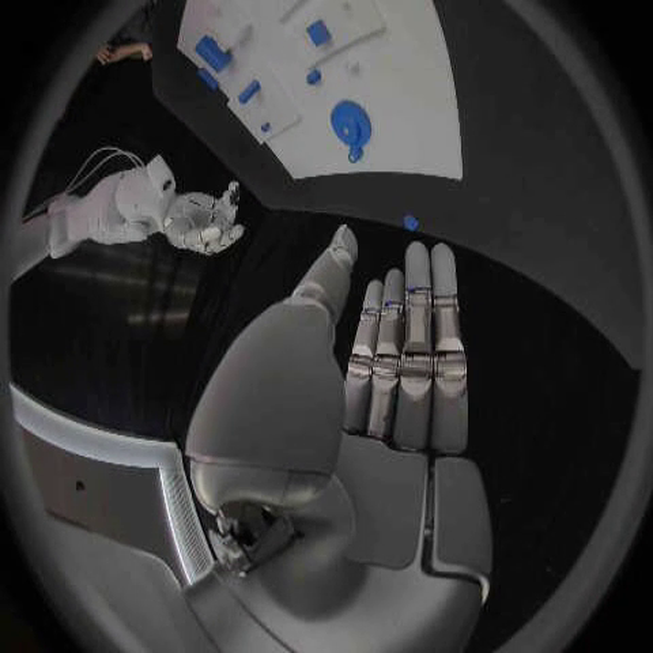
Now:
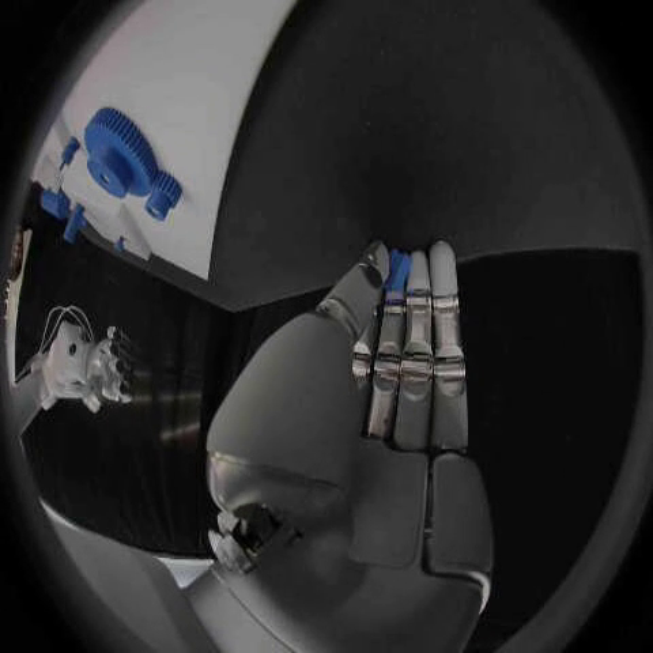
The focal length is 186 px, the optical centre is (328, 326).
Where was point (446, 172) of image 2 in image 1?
[455, 222]
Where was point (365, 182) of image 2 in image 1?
[432, 209]
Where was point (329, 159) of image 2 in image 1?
[426, 197]
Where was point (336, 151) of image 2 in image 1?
[430, 198]
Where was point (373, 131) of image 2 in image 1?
[442, 202]
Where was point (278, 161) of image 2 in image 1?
[411, 184]
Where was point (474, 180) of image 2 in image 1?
[462, 229]
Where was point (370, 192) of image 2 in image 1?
[431, 212]
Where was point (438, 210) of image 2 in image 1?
[449, 229]
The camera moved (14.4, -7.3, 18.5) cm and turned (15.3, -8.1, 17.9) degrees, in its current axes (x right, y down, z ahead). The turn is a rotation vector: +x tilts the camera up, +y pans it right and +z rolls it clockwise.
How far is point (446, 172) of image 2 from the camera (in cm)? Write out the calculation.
In image 1: (455, 222)
Lens distortion: too large to triangulate
Estimated depth ≈ 6.8 cm
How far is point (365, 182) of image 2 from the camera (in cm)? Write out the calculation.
In image 1: (432, 209)
Lens distortion: too large to triangulate
Estimated depth ≈ 9.1 cm
